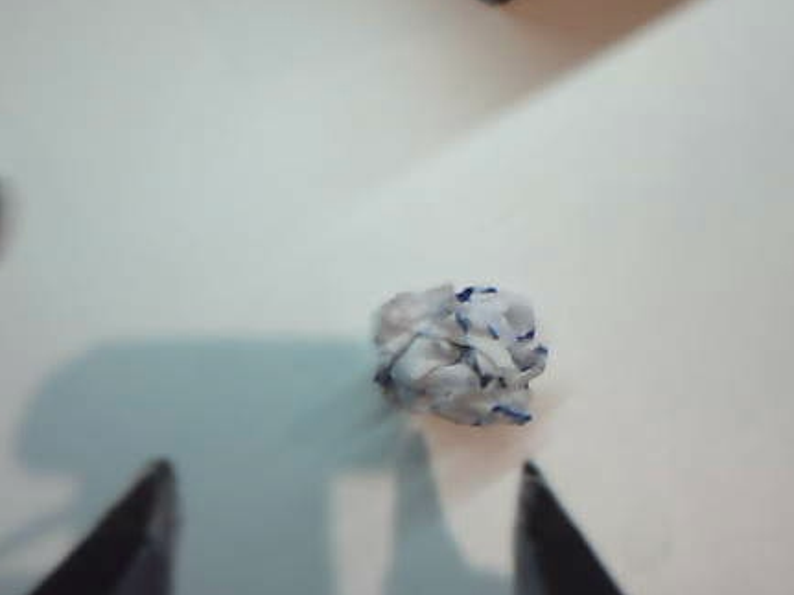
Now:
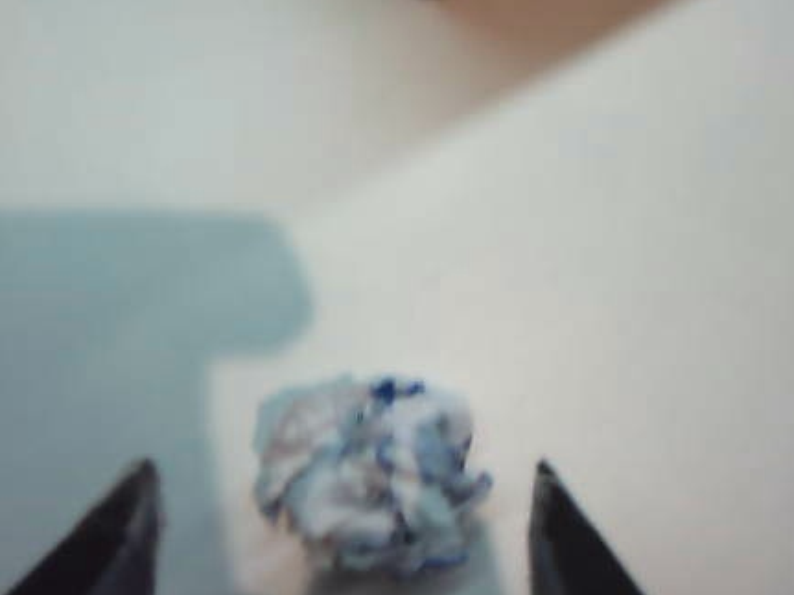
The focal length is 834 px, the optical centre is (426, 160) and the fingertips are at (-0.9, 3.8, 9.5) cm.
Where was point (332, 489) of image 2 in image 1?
[426, 346]
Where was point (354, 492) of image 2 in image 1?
[442, 347]
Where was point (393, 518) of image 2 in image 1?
[472, 369]
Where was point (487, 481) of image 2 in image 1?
[544, 353]
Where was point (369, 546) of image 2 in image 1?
[453, 388]
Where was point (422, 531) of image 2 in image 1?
[494, 377]
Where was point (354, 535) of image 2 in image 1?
[443, 379]
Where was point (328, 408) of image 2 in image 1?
[423, 304]
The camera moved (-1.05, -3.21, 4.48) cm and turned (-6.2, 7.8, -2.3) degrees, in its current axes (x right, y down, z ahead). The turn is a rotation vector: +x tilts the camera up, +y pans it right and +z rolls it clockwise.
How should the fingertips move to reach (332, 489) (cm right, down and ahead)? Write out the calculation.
In image 1: (426, 346)
Lens distortion: small
Without the rotation = (426, 346) rotated by (6.2, -7.8, 2.3) degrees = (307, 252)
Parallax in y = 252 - 489 = -237 px
Pixels from centre = 252 - 160 = 92 px
Depth = (focal length * move down - pixels from centre * move ahead) / parallax = (834 * (-3.21) - 92 * 4.48) / (-237) = (-2677.14 - 412.16) / (-237) = -3089.3 / (-237) = 13.0 cm
Right of the camera = (x - centre x) * depth / focal length = (332 - 426) * 13.0 / 834 = -1.5 cm
Down from the camera = (y - centre y) * depth / focal length = (489 - 160) * 13.0 / 834 = 5.1 cm
From the fingertips = (right, down, depth) - fingertips = (-1.5, 5.1, 13.0) - (-0.9, 3.8, 9.5) = (-0.6, 1.3, 3.5) cm
Between the fingers? no
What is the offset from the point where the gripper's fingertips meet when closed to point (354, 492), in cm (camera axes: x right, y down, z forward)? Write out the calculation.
In image 1: (442, 347)
Lens distortion: small
Without the rotation = (442, 347) rotated by (6.2, -7.8, 2.3) degrees = (323, 253)
Parallax in y = 253 - 492 = -239 px
Pixels from centre = 253 - 160 = 93 px
Depth = (focal length * move down - pixels from centre * move ahead) / parallax = (834 * (-3.21) - 93 * 4.48) / (-239) = (-2677.14 - 416.64) / (-239) = -3093.78 / (-239) = 12.9 cm
Right of the camera = (x - centre x) * depth / focal length = (354 - 426) * 12.9 / 834 = -1.1 cm
Down from the camera = (y - centre y) * depth / focal length = (492 - 160) * 12.9 / 834 = 5.1 cm
From the fingertips = (right, down, depth) - fingertips = (-1.1, 5.1, 12.9) - (-0.9, 3.8, 9.5) = (-0.2, 1.3, 3.4) cm
Between the fingers? no
